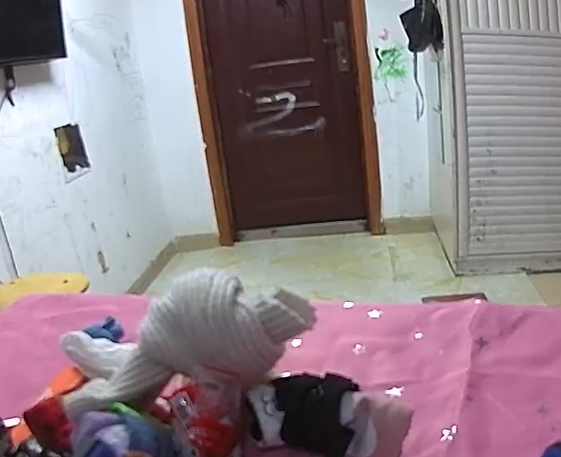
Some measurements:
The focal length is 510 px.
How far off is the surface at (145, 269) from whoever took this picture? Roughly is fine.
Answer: 8 feet.
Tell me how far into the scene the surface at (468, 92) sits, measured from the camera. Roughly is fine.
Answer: 6 feet.
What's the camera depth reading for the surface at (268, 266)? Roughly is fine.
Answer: 8 feet.
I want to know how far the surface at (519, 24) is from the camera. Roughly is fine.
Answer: 6 feet.
